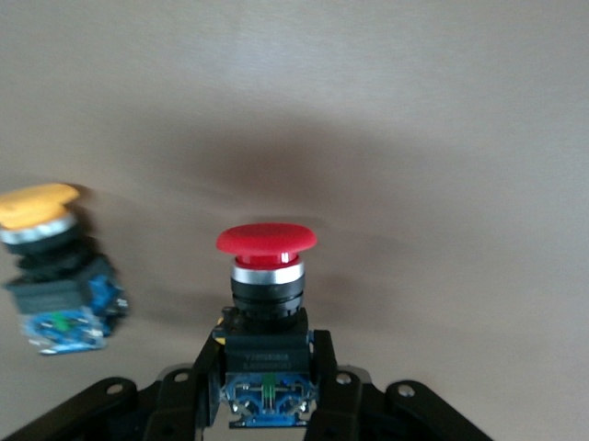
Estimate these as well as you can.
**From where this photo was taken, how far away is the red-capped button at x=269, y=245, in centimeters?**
about 13.0cm

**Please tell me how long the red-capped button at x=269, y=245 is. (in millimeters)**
about 37mm

